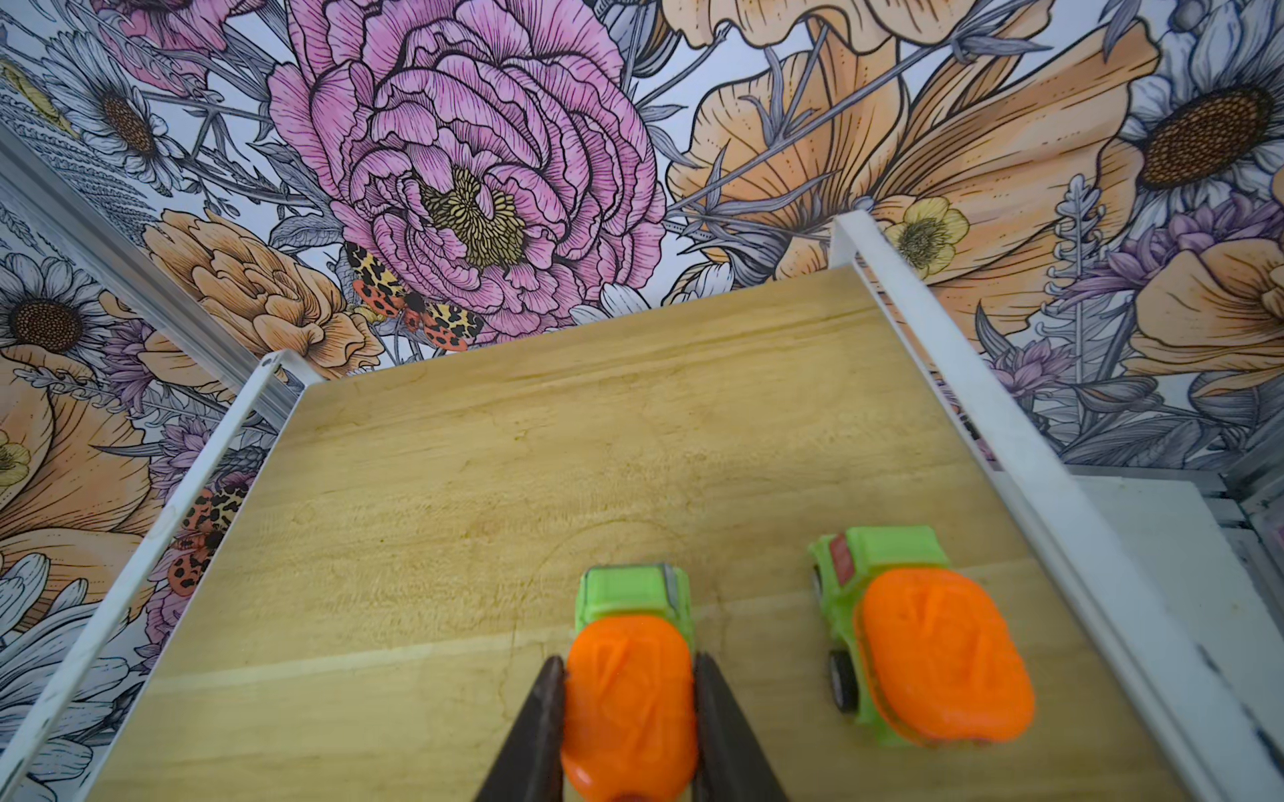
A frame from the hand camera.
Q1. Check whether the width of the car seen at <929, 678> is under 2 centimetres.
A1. no

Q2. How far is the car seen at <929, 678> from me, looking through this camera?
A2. approx. 8.2 centimetres

